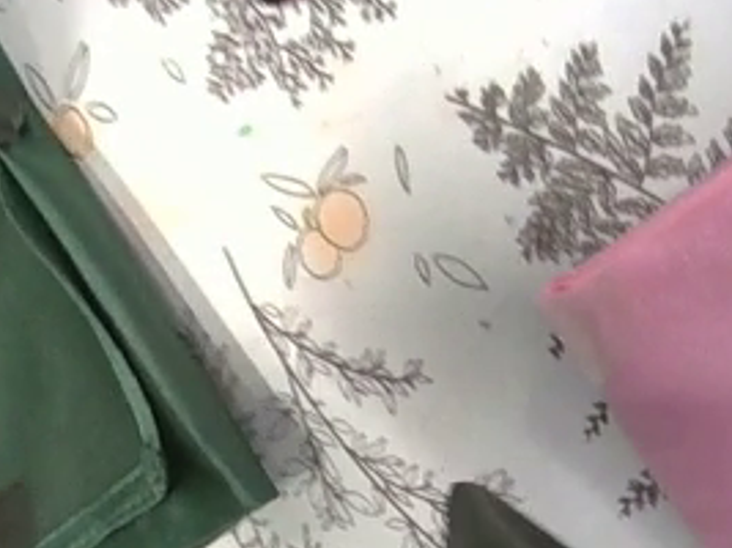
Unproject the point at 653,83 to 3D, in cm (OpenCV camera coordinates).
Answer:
(3.7, -2.4, 14.7)

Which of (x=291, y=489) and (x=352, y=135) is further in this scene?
(x=291, y=489)

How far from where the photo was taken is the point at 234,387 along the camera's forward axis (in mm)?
196

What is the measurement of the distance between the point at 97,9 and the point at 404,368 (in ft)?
0.28

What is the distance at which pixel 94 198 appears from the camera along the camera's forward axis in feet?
0.66

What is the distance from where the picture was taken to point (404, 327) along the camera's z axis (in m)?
0.17

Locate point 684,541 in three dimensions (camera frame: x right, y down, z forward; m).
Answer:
(0.045, 0.039, 0.158)

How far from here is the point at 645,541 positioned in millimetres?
161

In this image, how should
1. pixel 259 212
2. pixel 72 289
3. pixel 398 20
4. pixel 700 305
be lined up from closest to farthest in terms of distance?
pixel 700 305 → pixel 398 20 → pixel 259 212 → pixel 72 289

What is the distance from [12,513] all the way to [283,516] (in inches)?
2.79

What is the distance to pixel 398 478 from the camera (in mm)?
181

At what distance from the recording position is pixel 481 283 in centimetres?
16.6

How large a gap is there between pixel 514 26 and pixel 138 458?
4.26 inches

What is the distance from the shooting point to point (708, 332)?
13.6 cm

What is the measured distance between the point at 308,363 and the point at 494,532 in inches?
2.65

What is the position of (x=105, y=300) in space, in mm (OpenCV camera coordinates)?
(-48, 5, 197)

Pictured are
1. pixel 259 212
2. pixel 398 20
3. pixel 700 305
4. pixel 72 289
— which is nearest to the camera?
pixel 700 305

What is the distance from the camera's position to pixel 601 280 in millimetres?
142

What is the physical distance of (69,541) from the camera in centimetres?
22.0

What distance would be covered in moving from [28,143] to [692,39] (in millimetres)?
119

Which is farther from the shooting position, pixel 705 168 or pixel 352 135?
pixel 352 135

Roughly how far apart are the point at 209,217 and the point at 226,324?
1.9 cm

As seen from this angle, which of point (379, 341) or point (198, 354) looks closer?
point (379, 341)
